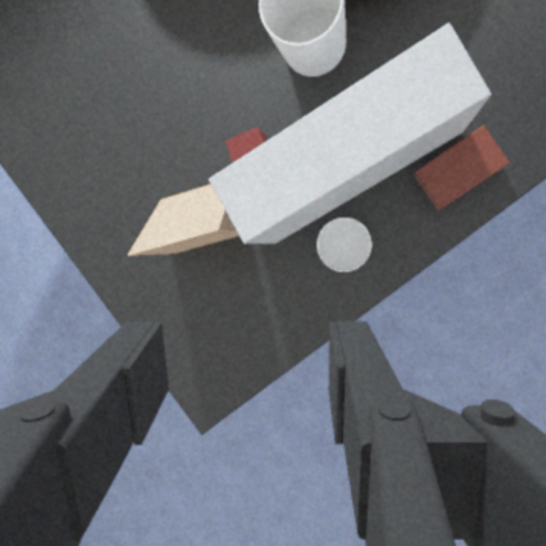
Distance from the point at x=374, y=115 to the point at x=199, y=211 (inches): 7.1
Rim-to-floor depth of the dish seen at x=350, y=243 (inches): 0.4
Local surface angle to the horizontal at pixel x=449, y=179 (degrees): 0
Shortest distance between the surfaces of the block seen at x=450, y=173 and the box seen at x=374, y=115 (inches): 0.3
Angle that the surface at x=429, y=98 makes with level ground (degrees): 0
